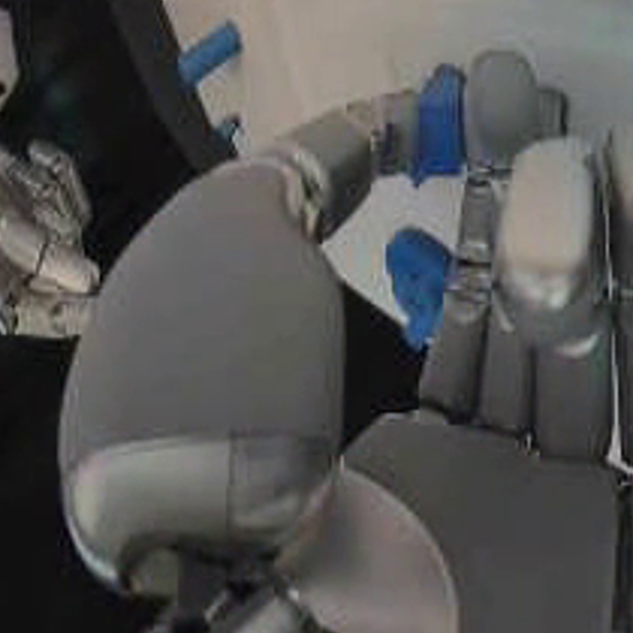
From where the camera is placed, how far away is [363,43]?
0.492 feet

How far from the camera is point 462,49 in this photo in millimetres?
114

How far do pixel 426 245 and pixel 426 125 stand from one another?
9.8cm

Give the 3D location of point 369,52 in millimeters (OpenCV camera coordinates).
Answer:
(20, -86, 150)

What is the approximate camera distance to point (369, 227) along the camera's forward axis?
25.6 cm

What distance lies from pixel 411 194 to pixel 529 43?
0.336 feet

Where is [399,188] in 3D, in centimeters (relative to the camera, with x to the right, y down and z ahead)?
(4.2, -5.2, 20.1)

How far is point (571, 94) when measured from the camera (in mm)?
94

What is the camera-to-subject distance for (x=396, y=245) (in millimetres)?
226

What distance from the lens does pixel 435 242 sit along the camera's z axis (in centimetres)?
20.6

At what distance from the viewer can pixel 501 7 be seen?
0.310ft

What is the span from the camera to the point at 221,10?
21.4 cm

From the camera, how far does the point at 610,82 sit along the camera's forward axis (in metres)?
0.08

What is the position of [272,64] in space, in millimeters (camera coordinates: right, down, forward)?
(-28, -110, 208)
